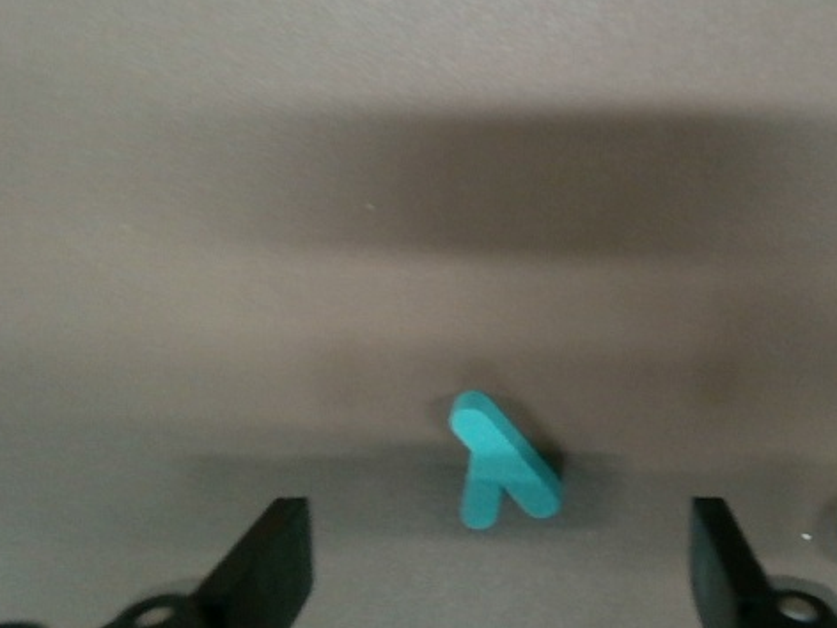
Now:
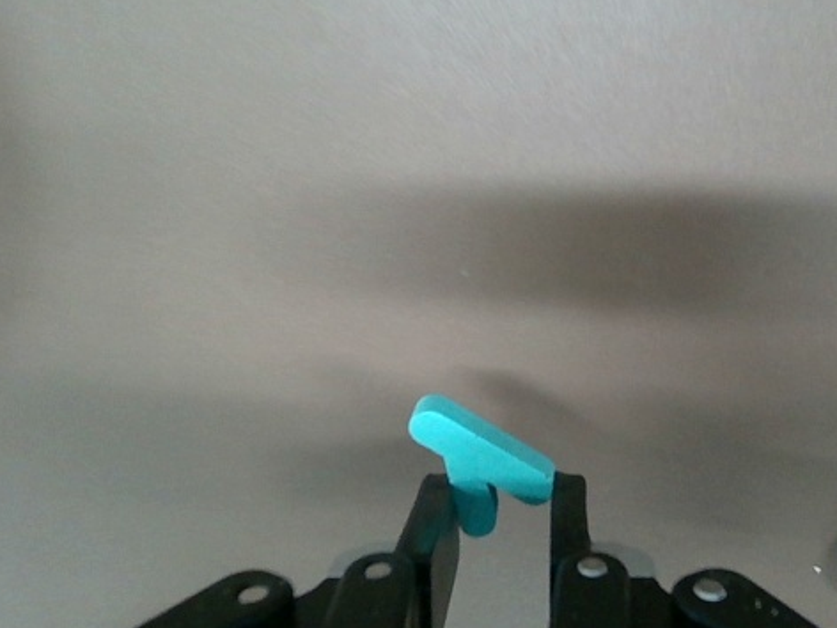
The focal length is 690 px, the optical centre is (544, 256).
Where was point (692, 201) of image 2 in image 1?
[659, 104]
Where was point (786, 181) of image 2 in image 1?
[775, 76]
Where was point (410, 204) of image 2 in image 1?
[300, 118]
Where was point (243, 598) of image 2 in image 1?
on the gripper
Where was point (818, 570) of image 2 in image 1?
[807, 537]
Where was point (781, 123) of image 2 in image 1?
[769, 0]
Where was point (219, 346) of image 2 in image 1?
[68, 310]
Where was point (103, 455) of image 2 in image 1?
out of view
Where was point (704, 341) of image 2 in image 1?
[677, 279]
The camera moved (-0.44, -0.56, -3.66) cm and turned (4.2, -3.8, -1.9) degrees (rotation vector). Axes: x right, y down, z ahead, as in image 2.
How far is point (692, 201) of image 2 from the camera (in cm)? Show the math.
Match in image 1: (659, 104)
Lens distortion: small
Corrected for the turn = (659, 104) rotated by (-4.2, 3.8, 1.9) degrees = (709, 159)
Shift in y = 159 - 201 = -42 px
Pixels from centre = 159 - 256 = -97 px
Depth = (focal length × move down - pixels from centre × move ahead) / shift = (690 × (-0.56) - (-97) × (-3.66)) / (-42) = (-386.4 - 355.02) / (-42) = -741.42 / (-42) = 17.7 cm
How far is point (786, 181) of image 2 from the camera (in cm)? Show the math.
Match in image 1: (775, 76)
Lens distortion: small
Corrected for the turn = (775, 76) rotated by (-4.2, 3.8, 1.9) degrees = (828, 134)
Shift in y = 134 - 181 = -47 px
Pixels from centre = 134 - 256 = -122 px
Depth = (focal length × move down - pixels from centre × move ahead) / shift = (690 × (-0.56) - (-122) × (-3.66)) / (-47) = (-386.4 - 446.52) / (-47) = -832.92 / (-47) = 17.7 cm
